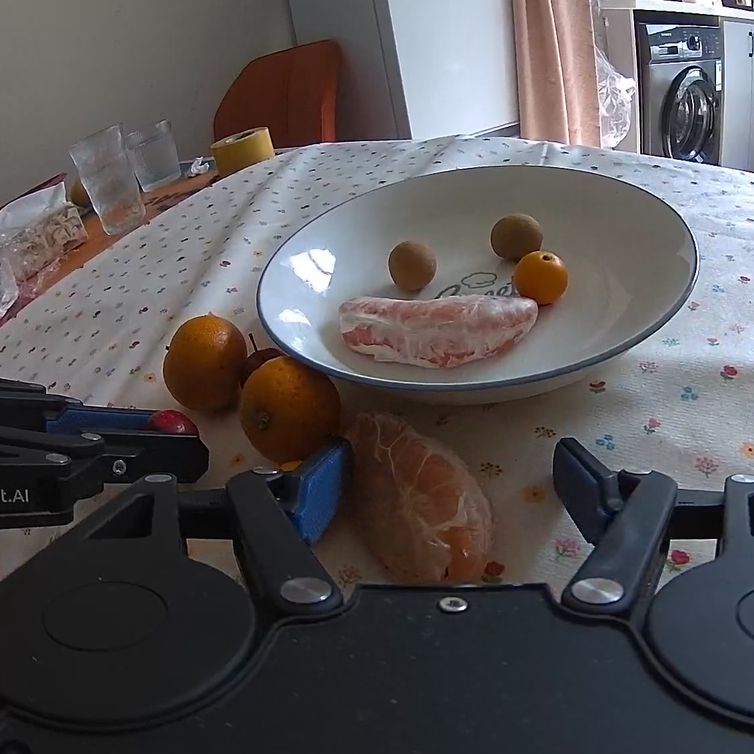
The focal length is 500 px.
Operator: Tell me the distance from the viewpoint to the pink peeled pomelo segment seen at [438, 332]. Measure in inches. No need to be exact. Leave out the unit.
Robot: 8
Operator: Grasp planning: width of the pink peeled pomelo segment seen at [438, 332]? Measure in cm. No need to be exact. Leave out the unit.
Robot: 3
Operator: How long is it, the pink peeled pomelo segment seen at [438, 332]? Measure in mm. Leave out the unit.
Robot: 82
